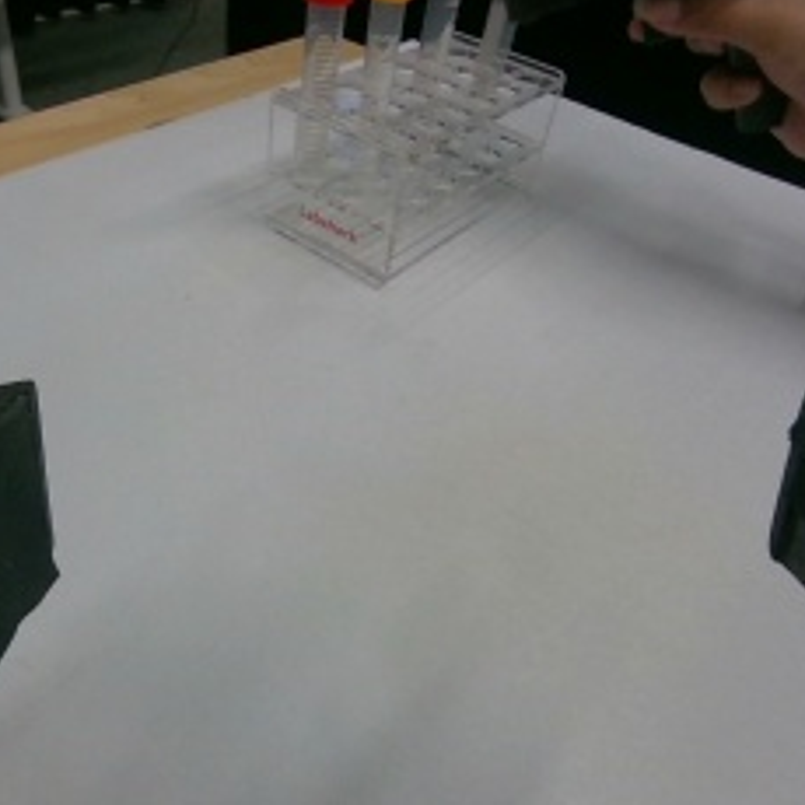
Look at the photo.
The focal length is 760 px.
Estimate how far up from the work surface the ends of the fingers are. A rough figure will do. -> About 5 inches.
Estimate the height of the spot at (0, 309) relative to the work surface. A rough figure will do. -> About 0 inches.
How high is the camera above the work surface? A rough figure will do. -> About 9 inches.
